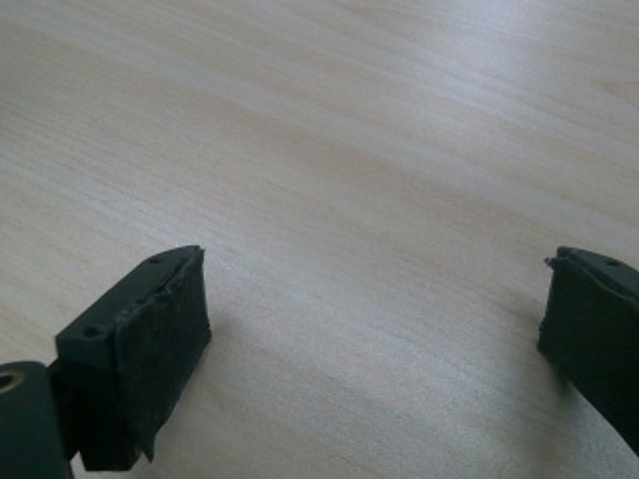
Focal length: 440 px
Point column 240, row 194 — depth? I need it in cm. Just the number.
12
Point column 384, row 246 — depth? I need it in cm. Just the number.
12
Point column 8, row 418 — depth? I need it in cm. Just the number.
5
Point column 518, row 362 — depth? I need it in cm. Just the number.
10
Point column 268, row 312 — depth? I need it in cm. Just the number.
11
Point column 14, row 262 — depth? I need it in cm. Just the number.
12
